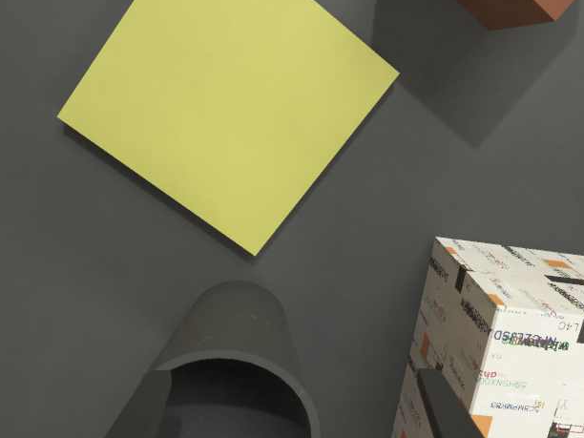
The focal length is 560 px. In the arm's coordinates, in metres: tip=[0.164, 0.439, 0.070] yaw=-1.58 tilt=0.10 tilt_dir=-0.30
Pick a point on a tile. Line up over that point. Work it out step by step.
Tile: at (228, 102)
Where the gripper would land: (288, 258)
Offset right in the picture ≈ -0.025 m
Offset up in the picture ≈ 0.071 m
Picture right, in the arm's axes = (cos(yaw), sin(yaw)) = (cos(-1.58), sin(-1.58)) = (-0.009, -1.000)
Picture up, in the arm's axes = (-sin(yaw), cos(yaw)) = (1.000, -0.009)
Move = offset right × picture right + offset up × picture up = -0.025 × (-0.009, -1.000) + 0.071 × (1.000, -0.009) = (0.071, 0.024) m
New position = tip + move = (0.164, 0.439) + (0.071, 0.024) = (0.235, 0.463) m
Distance to move = √(0.071² + 0.024²) = 0.075 m
Lined up before moving (within 0.02 m)? 0.075 ≥ 0.02, so no
